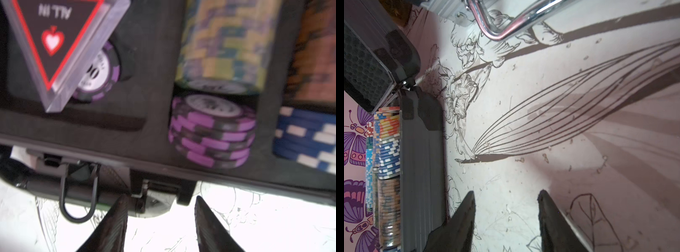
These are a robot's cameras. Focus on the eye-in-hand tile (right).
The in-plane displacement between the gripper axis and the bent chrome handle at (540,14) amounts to 2.0 cm right and 9.6 cm up.
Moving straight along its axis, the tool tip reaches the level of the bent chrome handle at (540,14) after 5.1 cm.
